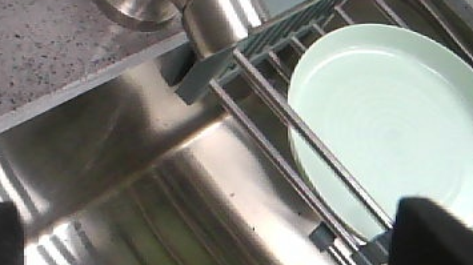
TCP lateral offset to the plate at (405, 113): 15.2 centimetres right
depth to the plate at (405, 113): 49.5 centimetres
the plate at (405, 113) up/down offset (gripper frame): 13.3 centimetres down
